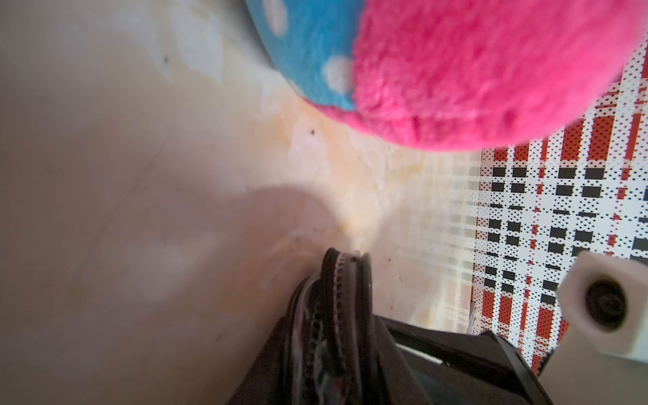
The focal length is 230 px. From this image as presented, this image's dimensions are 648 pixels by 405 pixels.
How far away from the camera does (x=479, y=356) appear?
124 mm

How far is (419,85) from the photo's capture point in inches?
1.59

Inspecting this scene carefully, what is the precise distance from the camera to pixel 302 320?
8.8cm

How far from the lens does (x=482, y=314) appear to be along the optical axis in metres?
0.572

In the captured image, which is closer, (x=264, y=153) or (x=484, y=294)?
(x=264, y=153)

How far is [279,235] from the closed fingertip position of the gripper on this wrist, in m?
0.042

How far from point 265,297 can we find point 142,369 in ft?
0.127

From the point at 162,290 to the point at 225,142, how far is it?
0.144ft

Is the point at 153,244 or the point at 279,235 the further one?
the point at 279,235

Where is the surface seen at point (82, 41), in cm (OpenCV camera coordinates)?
(-5.1, -3.1, 4.8)

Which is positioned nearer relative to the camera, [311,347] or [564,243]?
[311,347]

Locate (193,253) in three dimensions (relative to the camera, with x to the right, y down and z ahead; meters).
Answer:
(-0.040, 0.015, 0.068)

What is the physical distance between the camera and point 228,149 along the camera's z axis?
7.3cm

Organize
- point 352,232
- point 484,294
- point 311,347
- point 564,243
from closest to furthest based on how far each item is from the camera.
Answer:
1. point 311,347
2. point 352,232
3. point 564,243
4. point 484,294

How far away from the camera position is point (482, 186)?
51.3 centimetres

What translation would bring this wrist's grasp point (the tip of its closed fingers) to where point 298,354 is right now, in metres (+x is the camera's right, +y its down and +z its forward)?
(-0.009, -0.004, -0.022)

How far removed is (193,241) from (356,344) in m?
0.061

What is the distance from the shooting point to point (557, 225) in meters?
0.447

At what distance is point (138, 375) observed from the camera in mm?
61

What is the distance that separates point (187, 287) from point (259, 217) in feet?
0.096

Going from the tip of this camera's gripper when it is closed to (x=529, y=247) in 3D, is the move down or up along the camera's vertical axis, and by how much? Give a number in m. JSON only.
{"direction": "down", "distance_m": 0.043}

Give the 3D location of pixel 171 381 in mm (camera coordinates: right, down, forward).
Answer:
(-46, 50, 67)

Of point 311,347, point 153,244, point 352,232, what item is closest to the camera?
point 153,244

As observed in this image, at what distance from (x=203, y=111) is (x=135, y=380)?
0.071 meters

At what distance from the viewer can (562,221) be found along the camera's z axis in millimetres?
441

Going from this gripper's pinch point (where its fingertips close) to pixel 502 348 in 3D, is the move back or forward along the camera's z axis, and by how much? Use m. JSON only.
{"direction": "forward", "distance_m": 0.041}
